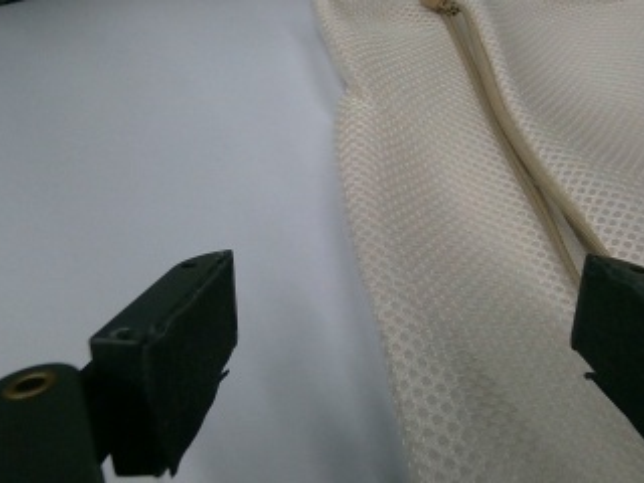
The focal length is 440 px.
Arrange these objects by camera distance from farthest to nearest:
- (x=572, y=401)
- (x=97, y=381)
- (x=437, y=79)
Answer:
(x=437, y=79) → (x=572, y=401) → (x=97, y=381)

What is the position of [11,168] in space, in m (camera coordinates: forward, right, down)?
(0.197, -0.131, -0.031)

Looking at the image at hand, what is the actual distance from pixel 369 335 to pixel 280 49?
17.0 cm

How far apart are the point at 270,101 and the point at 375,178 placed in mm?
80

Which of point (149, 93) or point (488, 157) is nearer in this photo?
point (488, 157)

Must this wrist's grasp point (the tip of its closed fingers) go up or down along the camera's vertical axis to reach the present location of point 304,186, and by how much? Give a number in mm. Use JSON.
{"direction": "up", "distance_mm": 29}

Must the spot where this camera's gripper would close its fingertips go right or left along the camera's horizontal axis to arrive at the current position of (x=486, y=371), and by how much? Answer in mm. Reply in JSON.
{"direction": "right", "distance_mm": 30}

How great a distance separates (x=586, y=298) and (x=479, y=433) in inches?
2.03

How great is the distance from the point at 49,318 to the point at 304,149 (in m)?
0.115

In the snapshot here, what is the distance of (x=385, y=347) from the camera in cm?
12.9

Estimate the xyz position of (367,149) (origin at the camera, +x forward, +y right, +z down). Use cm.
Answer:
(17.3, 1.8, -3.6)

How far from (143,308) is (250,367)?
7.3cm

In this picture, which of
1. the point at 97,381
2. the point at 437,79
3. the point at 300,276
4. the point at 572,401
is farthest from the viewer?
the point at 437,79

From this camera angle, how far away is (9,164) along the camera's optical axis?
0.198m

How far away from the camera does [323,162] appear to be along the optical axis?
0.627 feet

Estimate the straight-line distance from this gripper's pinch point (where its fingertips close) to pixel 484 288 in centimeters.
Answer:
5.0

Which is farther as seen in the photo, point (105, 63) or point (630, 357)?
point (105, 63)

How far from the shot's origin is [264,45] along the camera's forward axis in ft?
0.799

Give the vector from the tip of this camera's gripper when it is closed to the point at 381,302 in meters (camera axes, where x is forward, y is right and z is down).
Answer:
(0.025, 0.000, 0.013)

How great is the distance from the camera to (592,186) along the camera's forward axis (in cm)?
15.5

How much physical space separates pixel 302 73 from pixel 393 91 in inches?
2.27

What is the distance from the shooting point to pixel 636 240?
0.468ft

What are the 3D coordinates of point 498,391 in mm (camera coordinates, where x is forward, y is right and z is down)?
(122, 51, 43)

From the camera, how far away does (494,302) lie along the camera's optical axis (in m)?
0.142

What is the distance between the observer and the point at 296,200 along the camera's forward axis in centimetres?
18.0

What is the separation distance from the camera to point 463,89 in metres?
0.201
